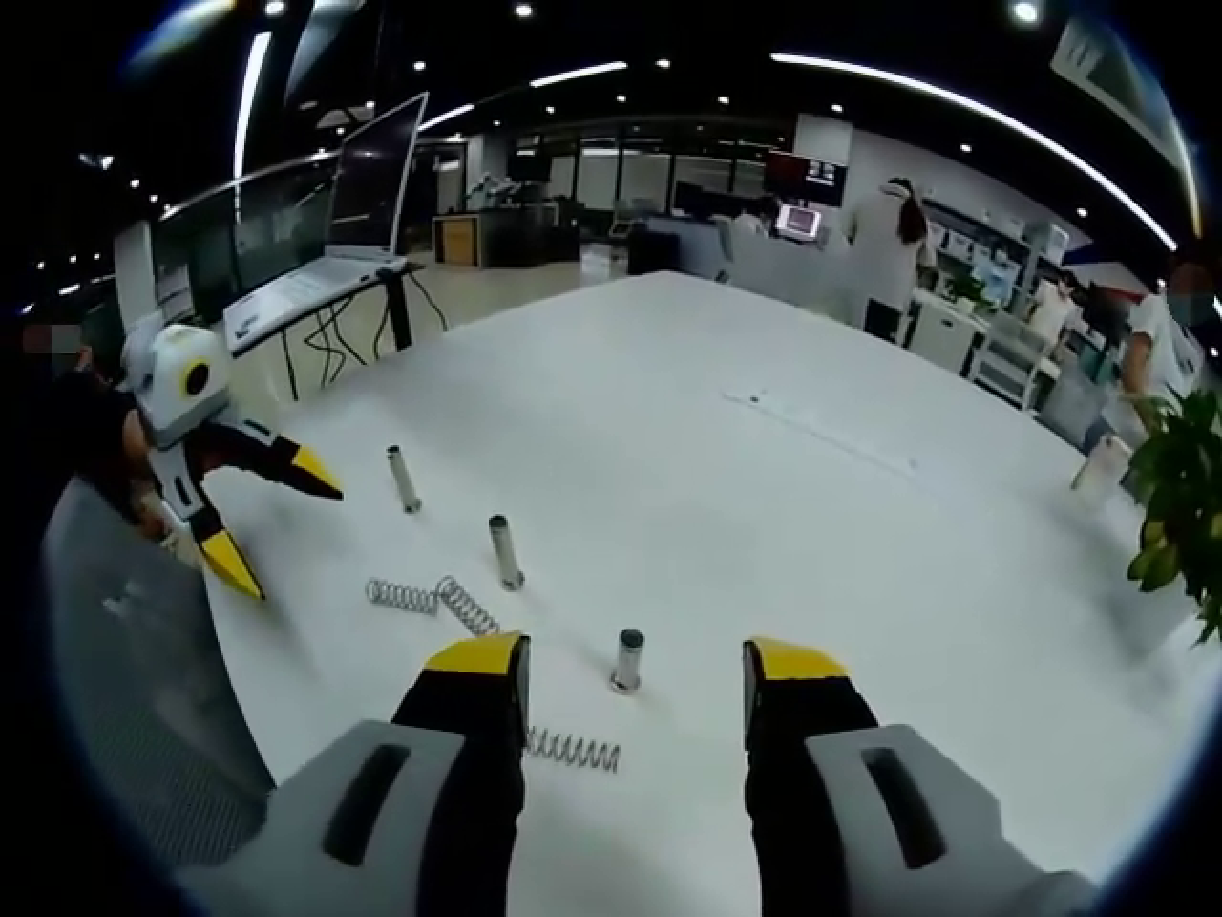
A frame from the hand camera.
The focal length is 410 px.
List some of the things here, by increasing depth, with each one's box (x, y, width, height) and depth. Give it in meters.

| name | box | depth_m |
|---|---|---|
| metal coil spring | [525, 728, 96, 46] | 0.174 |
| silver metal cylinder | [611, 629, 32, 64] | 0.194 |
| metal coil spring | [367, 579, 72, 36] | 0.235 |
| metal coil spring | [435, 575, 67, 61] | 0.244 |
| silver metal cylinder | [489, 514, 36, 76] | 0.249 |
| silver metal cylinder | [388, 445, 34, 69] | 0.293 |
| white desk | [208, 273, 1010, 644] | 0.351 |
| large black monitor | [764, 151, 82, 55] | 2.411 |
| large black monitor | [508, 153, 44, 30] | 4.043 |
| wooden cabinet | [435, 216, 44, 50] | 4.305 |

